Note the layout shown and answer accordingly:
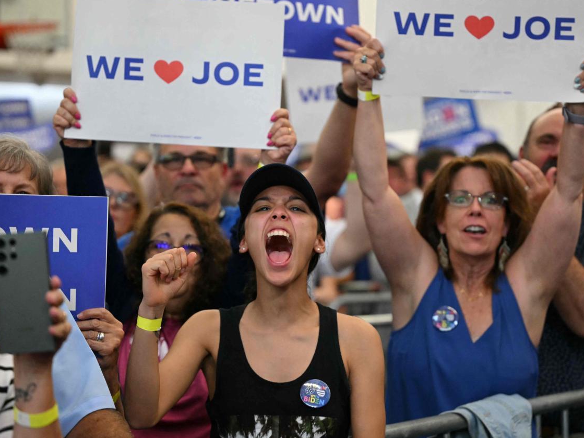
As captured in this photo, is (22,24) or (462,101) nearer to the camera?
(462,101)

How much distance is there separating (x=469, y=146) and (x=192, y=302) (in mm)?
8029

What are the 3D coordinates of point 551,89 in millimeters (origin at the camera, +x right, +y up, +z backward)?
(1000, 500, -3456)

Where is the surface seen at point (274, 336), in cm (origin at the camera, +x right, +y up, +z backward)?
(-5, -35, -274)

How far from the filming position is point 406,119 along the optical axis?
5.21 metres

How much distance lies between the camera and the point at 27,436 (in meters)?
1.80

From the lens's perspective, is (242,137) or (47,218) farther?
(242,137)

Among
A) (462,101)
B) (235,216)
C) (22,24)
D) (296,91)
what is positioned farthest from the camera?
(22,24)

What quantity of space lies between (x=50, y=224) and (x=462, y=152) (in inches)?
353

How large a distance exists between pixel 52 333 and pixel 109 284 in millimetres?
1539

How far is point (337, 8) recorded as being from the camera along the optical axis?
161 inches

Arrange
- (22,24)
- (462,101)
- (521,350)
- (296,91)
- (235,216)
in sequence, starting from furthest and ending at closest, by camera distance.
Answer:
(22,24) → (462,101) → (296,91) → (235,216) → (521,350)

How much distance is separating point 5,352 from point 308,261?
125 cm

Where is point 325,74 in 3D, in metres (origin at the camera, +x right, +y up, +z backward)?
(0.19, 0.83, -5.21)

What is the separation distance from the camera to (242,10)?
3.49 metres

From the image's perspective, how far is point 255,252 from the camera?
110 inches

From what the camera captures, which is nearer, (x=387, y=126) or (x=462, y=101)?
(x=387, y=126)

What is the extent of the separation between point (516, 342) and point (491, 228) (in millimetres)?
439

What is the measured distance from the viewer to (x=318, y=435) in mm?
2608

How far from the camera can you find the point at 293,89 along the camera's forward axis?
5.15 m

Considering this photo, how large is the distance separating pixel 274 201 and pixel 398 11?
1.14 metres

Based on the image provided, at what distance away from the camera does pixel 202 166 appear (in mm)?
4053

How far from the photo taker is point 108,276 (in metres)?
3.26
